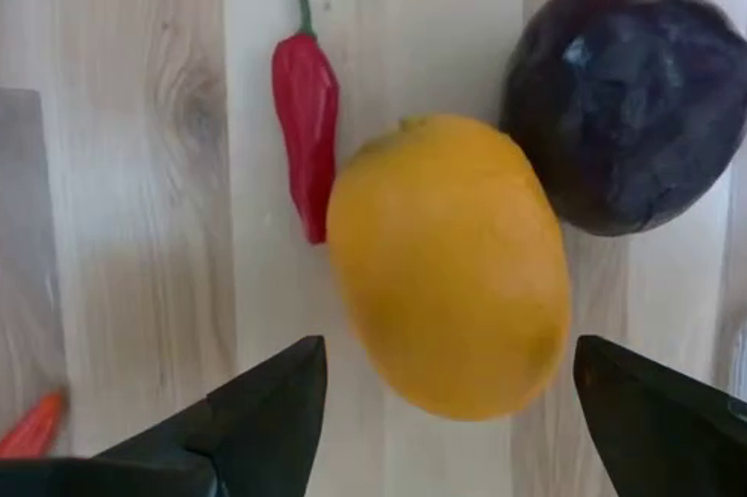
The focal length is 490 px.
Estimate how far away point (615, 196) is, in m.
0.12
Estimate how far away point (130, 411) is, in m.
0.13
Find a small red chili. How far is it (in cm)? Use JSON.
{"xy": [303, 76], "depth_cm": 12.8}
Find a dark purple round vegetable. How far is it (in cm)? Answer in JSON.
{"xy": [631, 80], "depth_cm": 10.7}
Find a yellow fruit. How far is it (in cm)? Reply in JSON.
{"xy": [448, 238], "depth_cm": 10.2}
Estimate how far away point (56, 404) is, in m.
0.13
